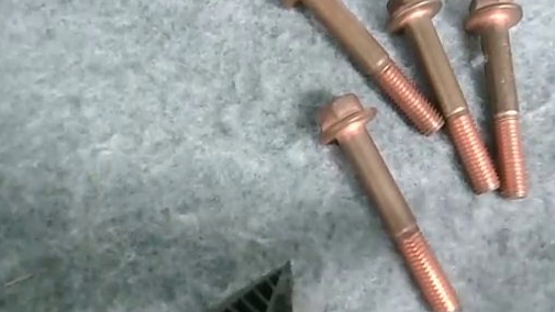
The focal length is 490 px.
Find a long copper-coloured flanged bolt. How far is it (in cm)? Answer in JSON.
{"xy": [343, 118], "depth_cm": 15.4}
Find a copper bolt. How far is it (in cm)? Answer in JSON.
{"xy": [495, 12], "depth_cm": 18.0}
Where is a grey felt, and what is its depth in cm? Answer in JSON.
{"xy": [151, 166], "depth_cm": 14.9}
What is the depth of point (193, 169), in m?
0.15
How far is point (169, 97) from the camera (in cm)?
15.5
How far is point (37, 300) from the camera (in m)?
0.13
